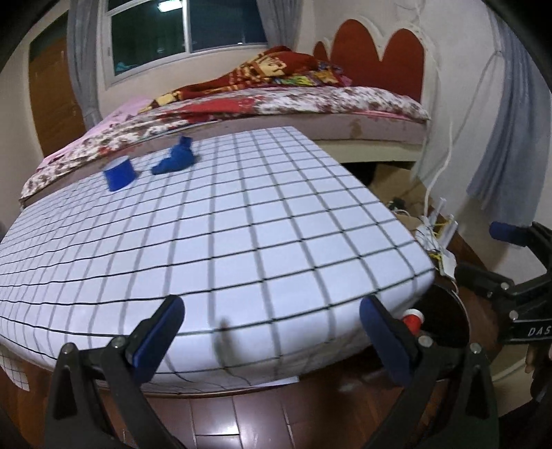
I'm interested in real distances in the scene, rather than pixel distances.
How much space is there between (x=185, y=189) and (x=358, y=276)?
0.280m

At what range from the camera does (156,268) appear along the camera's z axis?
0.644 feet

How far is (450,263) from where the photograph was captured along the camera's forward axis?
62.0 centimetres

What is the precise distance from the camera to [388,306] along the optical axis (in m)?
0.161

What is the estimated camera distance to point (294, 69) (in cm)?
106.3

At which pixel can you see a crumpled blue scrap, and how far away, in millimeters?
(176, 162), 366 millimeters

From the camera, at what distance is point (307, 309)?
155 mm

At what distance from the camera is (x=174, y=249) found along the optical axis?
215 millimetres

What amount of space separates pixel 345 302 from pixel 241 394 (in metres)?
0.464

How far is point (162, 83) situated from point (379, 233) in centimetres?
218.2

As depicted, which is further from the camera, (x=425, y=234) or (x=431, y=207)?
(x=431, y=207)

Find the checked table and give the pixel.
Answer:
(242, 249)

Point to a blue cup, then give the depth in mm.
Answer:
[119, 174], 344 mm

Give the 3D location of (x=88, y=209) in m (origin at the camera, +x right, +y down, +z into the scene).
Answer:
(-0.378, -0.054, 0.318)

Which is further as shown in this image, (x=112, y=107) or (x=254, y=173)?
(x=112, y=107)

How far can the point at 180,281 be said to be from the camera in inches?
7.20

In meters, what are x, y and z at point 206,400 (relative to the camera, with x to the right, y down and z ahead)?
(-0.165, 0.428, 0.405)

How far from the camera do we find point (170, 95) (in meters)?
1.057

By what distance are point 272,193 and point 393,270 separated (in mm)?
179

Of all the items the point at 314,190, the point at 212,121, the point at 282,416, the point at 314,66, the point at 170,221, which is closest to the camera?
the point at 170,221
